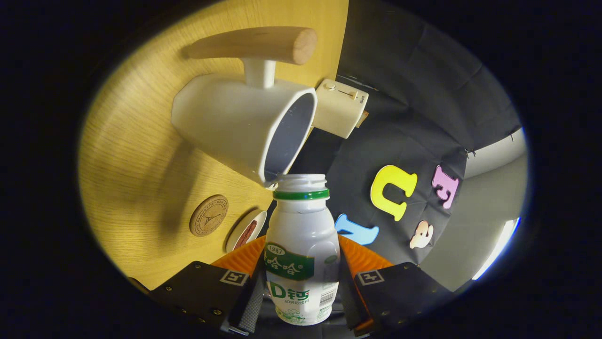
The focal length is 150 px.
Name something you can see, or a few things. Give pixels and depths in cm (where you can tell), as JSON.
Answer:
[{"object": "wood table", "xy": [136, 188]}, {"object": "bottle", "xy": [301, 249], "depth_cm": 8.4}, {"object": "white cup", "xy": [244, 126]}, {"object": "small dish", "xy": [245, 230]}, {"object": "cream toaster-like box", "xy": [341, 108], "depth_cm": 39.3}, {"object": "round coaster", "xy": [208, 214], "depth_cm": 19.9}]

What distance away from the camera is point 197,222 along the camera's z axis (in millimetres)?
175

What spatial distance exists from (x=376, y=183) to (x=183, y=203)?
2.483 ft

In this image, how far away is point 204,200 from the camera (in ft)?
0.604

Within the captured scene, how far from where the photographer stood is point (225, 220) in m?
0.286

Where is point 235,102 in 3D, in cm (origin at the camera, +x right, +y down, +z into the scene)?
(-3.6, -4.4, 6.7)

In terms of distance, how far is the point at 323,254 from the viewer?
8.6cm

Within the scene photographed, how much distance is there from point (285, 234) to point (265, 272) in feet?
0.157

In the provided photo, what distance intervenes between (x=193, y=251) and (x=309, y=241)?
0.246 metres

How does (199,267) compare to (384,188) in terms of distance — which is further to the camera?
(384,188)

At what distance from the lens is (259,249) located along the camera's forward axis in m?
0.109

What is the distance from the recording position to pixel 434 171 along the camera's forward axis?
0.681 m

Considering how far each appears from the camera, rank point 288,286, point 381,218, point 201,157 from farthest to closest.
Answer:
point 381,218 > point 201,157 > point 288,286

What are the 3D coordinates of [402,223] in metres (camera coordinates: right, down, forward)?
(0.533, 0.298, 0.673)

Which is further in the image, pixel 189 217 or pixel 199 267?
pixel 189 217

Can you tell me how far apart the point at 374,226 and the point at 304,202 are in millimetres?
745

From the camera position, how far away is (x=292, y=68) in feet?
0.662

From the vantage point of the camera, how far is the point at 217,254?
0.313 meters
